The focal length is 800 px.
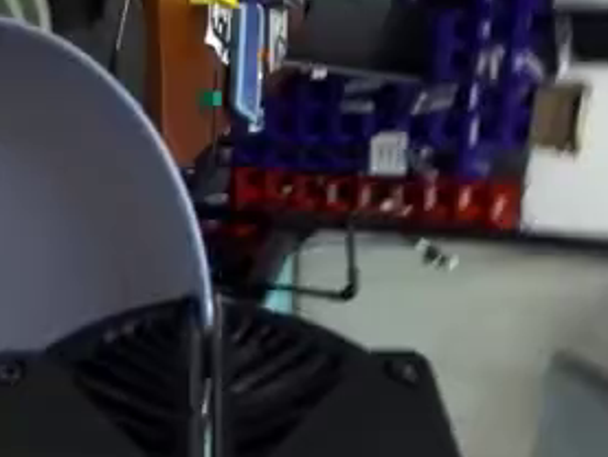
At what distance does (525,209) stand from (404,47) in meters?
1.27

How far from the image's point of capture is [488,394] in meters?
2.59

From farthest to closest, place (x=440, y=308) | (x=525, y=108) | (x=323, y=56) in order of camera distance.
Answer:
(x=525, y=108), (x=323, y=56), (x=440, y=308)

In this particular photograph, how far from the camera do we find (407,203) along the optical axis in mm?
4477

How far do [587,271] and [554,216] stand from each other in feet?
7.89

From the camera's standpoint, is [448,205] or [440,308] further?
[448,205]

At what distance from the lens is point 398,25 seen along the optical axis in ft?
13.77

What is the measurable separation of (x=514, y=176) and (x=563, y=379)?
225.5cm

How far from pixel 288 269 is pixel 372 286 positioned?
38.4 cm

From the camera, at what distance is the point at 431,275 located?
2.57 meters

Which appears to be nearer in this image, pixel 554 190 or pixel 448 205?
pixel 448 205

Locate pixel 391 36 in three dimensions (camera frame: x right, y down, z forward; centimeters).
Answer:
(42.9, -96.8, 418.1)

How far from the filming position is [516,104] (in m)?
4.44

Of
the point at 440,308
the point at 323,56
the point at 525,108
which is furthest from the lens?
the point at 525,108

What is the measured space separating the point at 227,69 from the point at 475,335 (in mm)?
1159

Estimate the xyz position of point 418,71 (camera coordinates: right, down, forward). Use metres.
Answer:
(0.560, -0.788, 4.182)

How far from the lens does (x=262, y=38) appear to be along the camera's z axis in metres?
2.45

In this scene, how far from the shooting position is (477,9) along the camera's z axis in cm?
430.6

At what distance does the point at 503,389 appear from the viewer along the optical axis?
2.58 m

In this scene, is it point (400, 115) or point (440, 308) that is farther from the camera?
point (400, 115)

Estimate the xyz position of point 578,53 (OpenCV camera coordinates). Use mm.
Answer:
(1422, -916, 4489)

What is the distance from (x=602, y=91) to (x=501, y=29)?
68.2 cm

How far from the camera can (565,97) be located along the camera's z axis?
14.892ft
